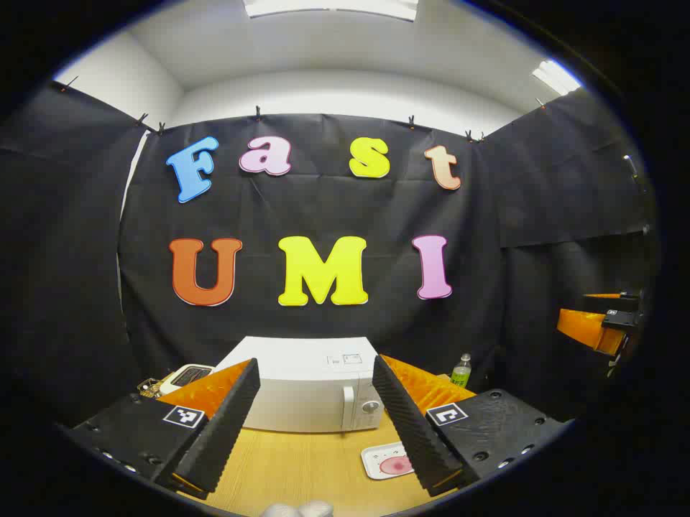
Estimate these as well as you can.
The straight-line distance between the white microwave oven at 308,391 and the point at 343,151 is 0.98 metres.
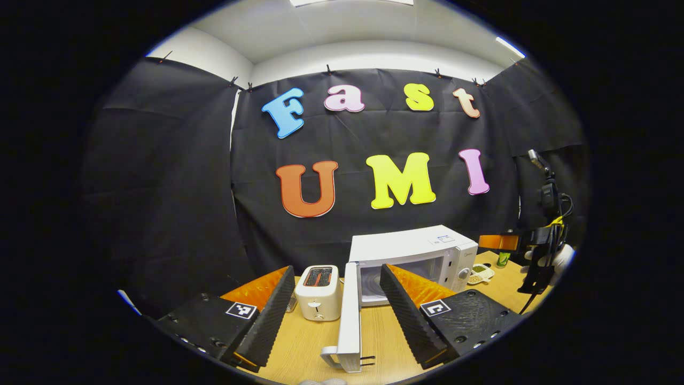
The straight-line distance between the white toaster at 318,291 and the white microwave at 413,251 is 0.29 metres.
